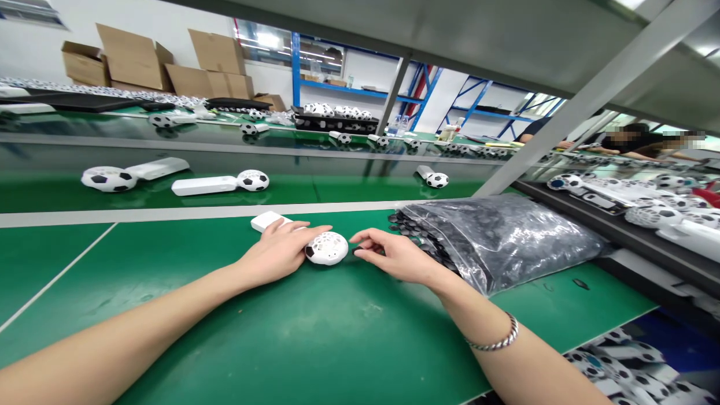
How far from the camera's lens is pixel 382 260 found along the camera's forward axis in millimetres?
229

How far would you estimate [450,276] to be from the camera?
0.688 feet

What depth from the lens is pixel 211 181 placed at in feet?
1.221

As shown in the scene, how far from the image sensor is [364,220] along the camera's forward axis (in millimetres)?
399

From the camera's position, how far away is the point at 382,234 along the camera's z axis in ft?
0.800

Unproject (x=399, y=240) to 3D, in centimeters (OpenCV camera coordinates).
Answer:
(4.9, 6.3, 23.0)

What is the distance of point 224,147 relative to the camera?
892 mm

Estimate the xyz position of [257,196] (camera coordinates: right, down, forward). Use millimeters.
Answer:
(-253, -19, 434)

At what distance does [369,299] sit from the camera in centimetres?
25.5

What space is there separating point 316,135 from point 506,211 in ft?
3.316

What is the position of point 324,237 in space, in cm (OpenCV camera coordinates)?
(-5.2, 6.7, 26.2)

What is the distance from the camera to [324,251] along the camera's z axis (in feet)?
0.817

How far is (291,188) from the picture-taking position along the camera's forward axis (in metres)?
0.549

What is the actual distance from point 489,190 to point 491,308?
44.2cm
